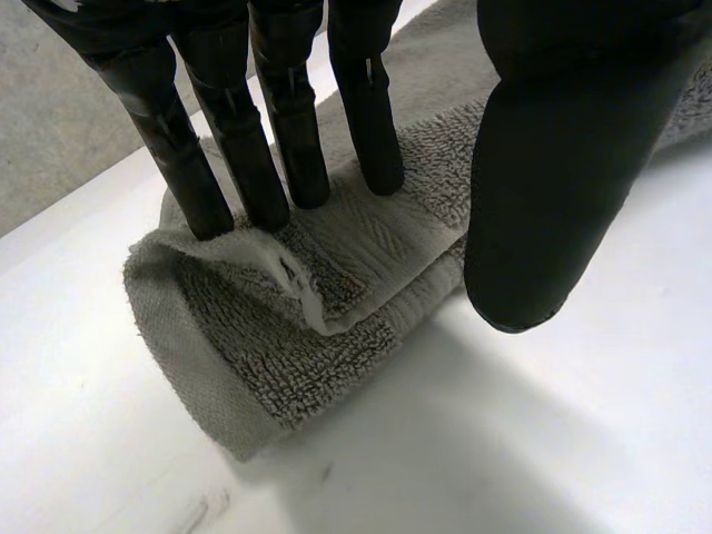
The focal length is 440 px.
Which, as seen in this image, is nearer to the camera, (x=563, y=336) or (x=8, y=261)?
(x=563, y=336)

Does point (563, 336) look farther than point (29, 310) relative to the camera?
No

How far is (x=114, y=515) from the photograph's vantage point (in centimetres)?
17.3

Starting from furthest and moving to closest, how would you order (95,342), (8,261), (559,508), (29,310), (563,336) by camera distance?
(8,261) → (29,310) → (95,342) → (563,336) → (559,508)

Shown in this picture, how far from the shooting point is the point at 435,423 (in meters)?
0.152

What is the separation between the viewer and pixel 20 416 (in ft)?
0.835

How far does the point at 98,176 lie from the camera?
1.952ft

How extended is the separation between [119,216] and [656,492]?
47.0cm

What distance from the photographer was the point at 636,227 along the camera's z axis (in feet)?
0.609

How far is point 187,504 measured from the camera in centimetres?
16.4

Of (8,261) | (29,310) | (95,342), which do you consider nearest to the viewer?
(95,342)

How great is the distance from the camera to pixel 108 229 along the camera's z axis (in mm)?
425

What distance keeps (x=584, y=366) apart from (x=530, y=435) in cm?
3.2

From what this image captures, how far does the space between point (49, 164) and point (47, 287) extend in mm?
276

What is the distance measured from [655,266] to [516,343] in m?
0.064

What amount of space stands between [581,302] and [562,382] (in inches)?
1.46

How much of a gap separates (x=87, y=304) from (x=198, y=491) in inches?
8.67

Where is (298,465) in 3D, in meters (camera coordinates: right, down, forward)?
(-0.021, 0.070, 0.157)

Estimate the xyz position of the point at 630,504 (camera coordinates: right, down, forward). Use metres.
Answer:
(0.075, 0.064, 0.118)

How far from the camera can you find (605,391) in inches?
5.65

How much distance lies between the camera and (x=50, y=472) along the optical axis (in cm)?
20.8

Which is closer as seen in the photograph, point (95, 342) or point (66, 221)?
point (95, 342)

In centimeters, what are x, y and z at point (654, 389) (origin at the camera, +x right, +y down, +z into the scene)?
(9.6, 3.8, 13.9)
